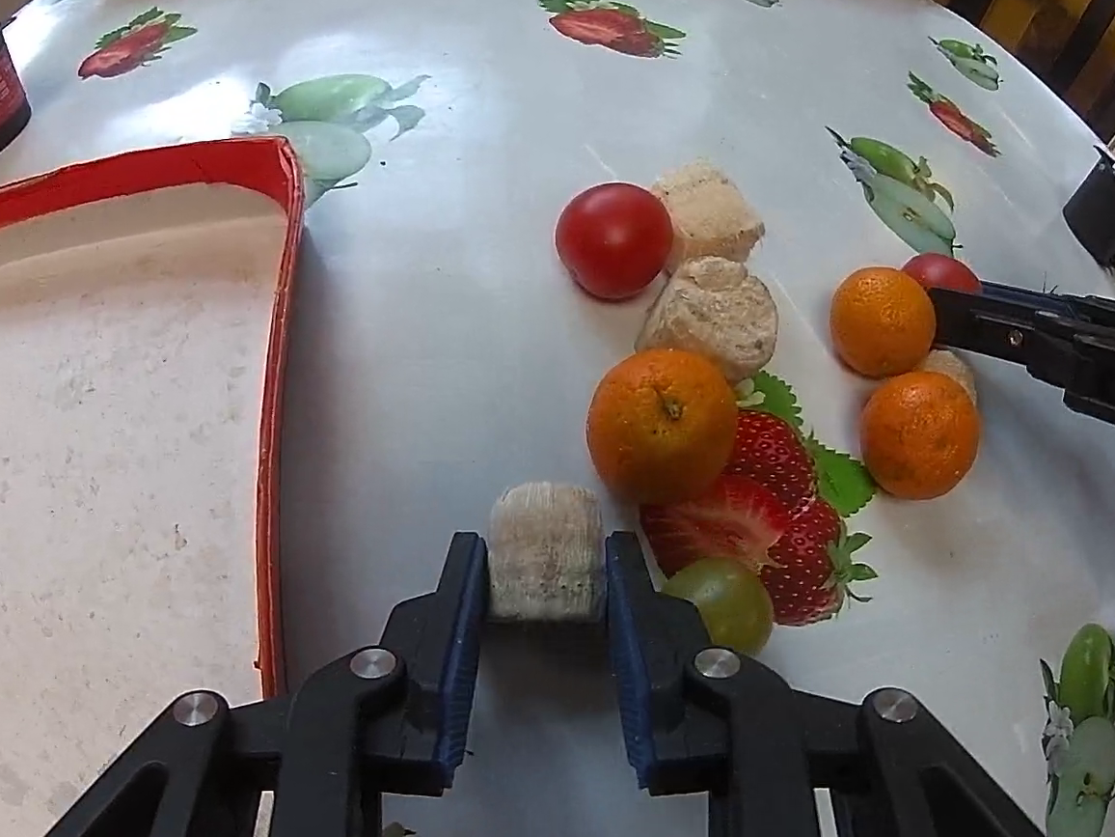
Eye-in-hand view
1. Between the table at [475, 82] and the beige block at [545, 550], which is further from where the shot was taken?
The table.
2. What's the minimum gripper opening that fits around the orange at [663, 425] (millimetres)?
34 millimetres.
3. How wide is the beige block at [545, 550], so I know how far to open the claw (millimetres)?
23 millimetres.
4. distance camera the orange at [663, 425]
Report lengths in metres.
0.122 metres.
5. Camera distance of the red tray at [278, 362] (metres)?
0.116 metres.
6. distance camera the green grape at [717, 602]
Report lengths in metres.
0.109 metres.
